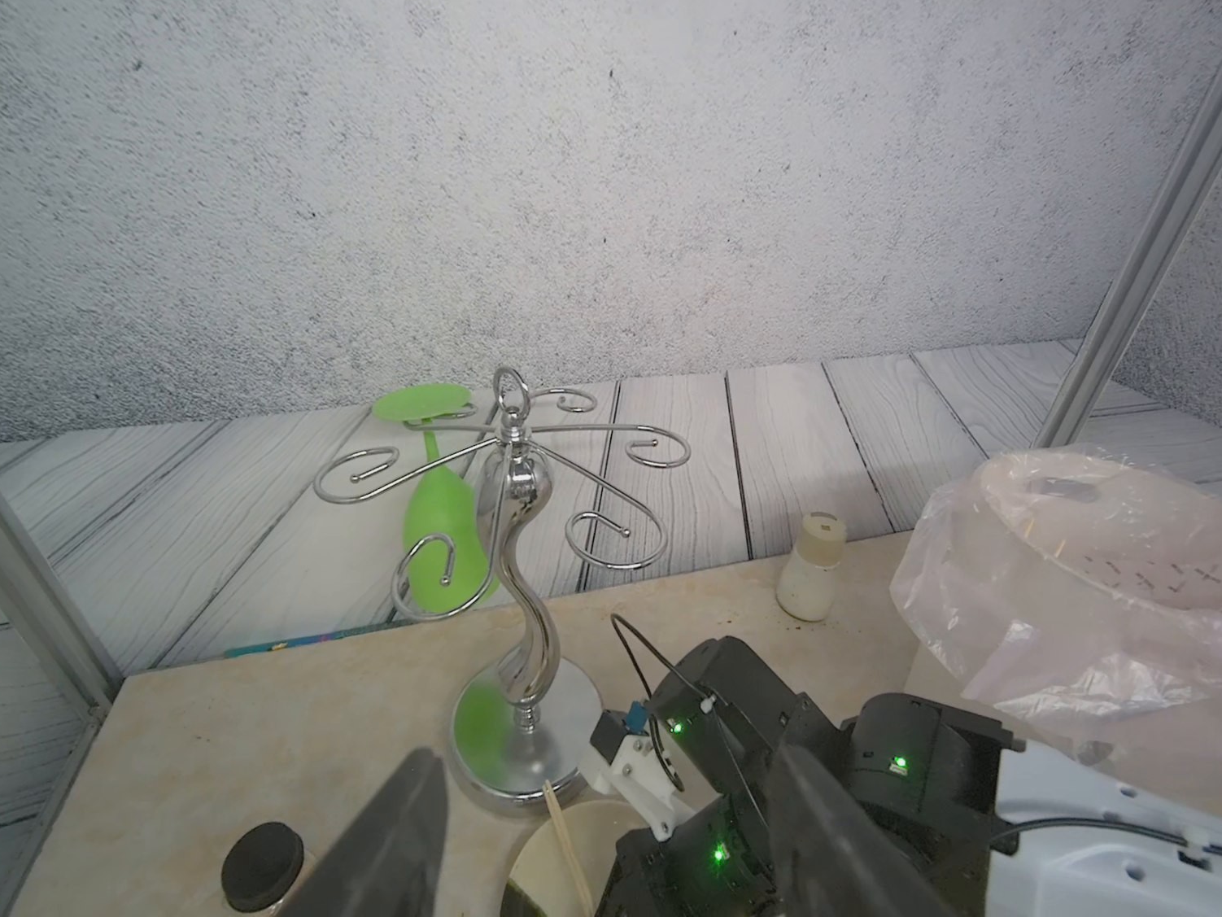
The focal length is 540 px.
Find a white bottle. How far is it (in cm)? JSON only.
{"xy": [805, 593], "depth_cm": 60.7}
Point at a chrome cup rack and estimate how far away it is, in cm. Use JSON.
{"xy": [528, 708], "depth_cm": 47.6}
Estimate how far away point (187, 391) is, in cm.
45.5
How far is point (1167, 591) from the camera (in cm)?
39.5
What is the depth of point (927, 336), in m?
0.633
